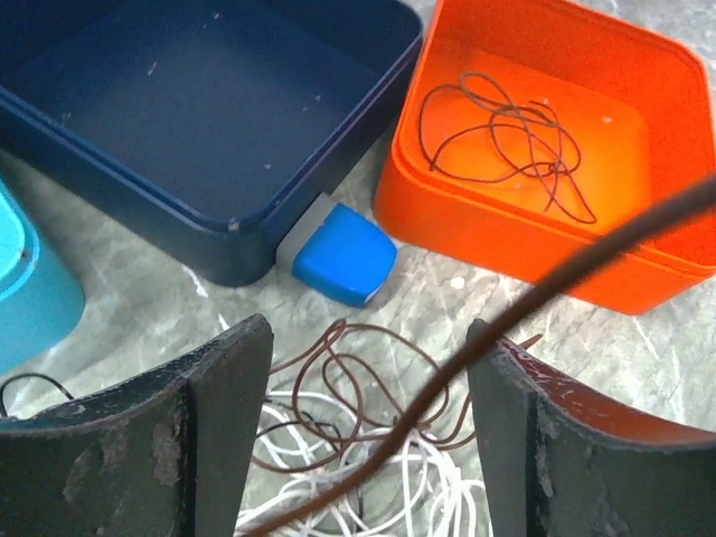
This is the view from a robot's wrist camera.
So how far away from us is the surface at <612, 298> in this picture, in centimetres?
26.7 centimetres.

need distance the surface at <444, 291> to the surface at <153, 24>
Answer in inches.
9.8 inches.

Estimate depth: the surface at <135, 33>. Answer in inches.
12.1 inches.

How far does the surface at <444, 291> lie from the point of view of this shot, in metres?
0.265 metres.

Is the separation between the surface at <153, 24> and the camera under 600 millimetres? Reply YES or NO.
YES.

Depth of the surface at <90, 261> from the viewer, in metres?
0.240 metres.

